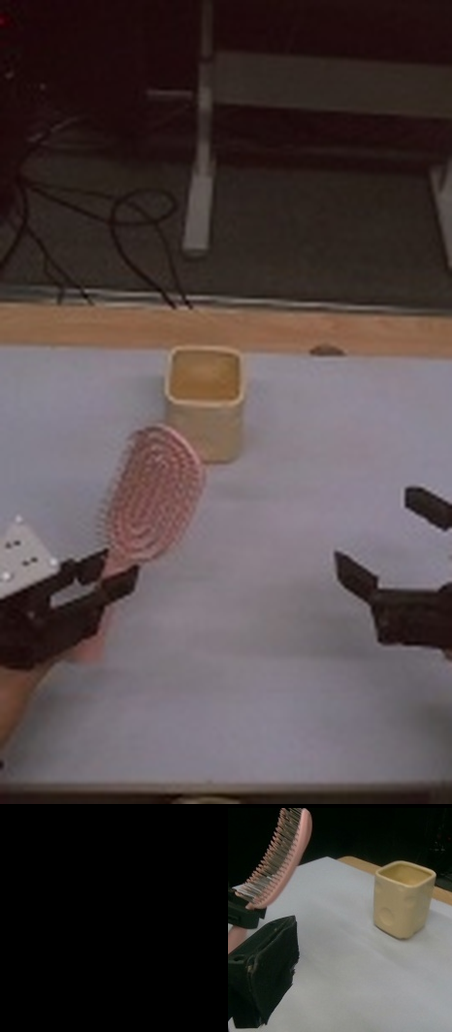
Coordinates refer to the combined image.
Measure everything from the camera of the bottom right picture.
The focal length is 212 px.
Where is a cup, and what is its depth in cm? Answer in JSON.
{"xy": [403, 899], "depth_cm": 31.9}
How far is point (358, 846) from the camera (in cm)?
165.2
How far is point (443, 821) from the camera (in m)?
1.92
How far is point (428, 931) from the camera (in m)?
0.39
